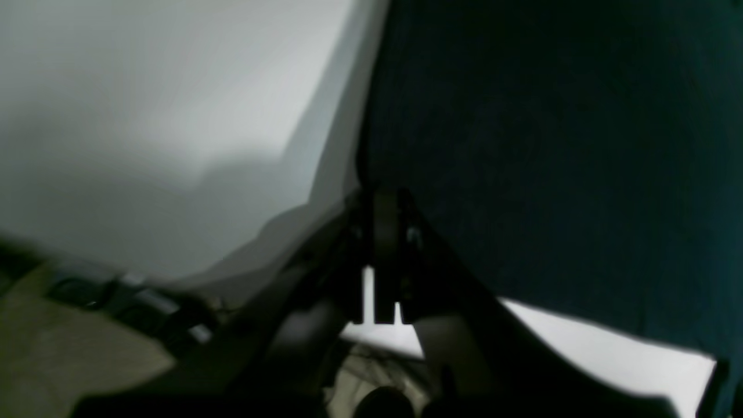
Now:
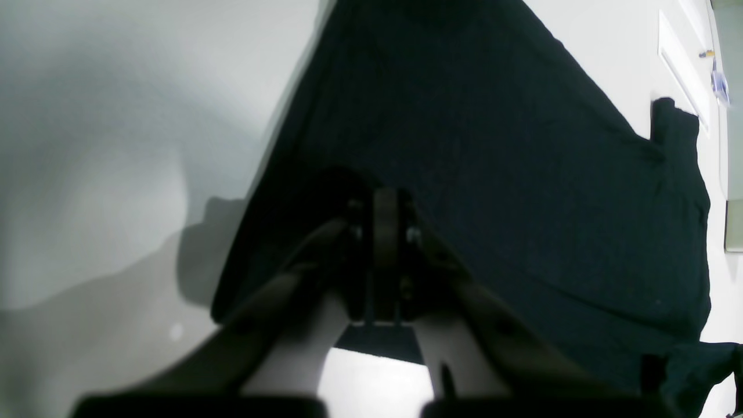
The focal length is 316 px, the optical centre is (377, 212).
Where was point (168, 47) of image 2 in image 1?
out of view
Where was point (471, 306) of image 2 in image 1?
on the gripper
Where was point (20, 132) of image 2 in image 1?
out of view
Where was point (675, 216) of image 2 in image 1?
out of view
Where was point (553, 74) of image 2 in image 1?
out of view
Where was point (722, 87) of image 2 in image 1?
out of view
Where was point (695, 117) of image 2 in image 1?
out of view
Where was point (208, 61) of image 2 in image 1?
out of view
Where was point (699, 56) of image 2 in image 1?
out of view
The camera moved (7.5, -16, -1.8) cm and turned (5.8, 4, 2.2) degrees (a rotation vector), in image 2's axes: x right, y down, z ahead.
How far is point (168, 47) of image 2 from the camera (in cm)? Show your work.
Match in image 1: out of view, so can't triangulate
Estimated depth ~ 15.8 cm
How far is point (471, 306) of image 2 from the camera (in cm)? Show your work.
Match in image 1: it moves with the camera, so can't triangulate
Estimated depth ~ 6.7 cm
